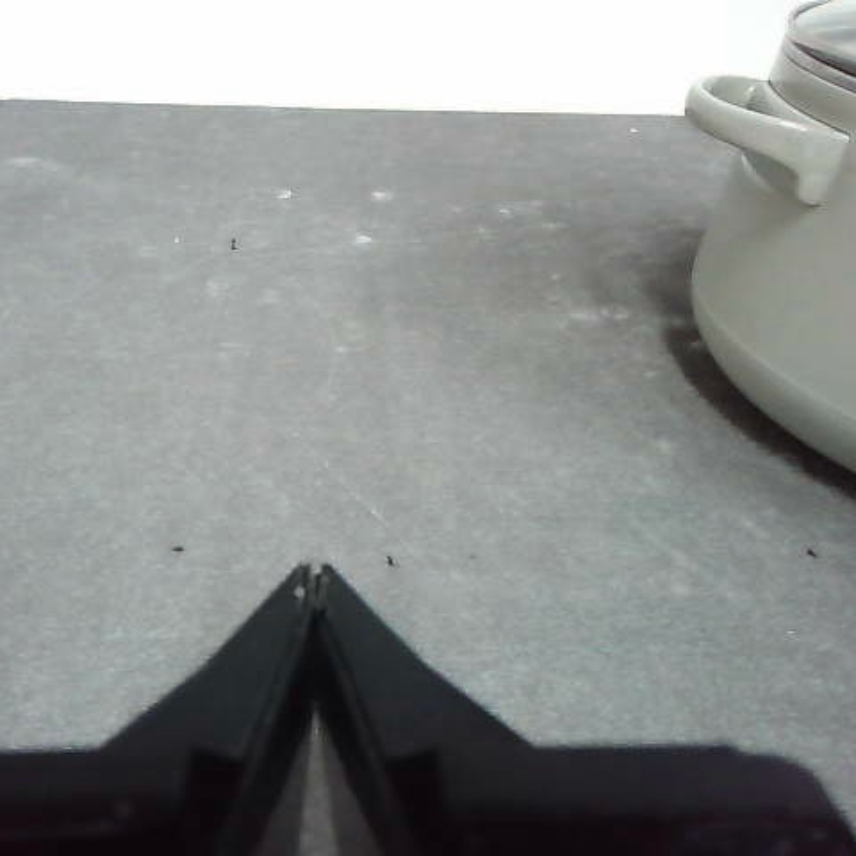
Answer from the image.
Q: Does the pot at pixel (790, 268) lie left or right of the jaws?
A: Right.
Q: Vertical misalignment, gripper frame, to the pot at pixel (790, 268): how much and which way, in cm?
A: 2.2cm up.
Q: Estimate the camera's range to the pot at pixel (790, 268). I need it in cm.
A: Approx. 29.9cm.
